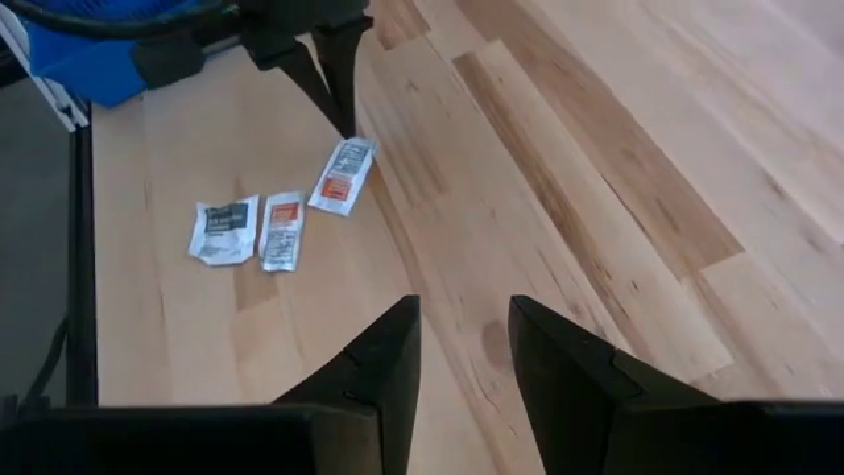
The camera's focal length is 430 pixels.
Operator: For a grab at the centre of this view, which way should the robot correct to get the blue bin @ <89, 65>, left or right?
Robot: left
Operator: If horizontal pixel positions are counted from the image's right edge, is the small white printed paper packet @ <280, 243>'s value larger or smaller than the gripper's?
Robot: larger
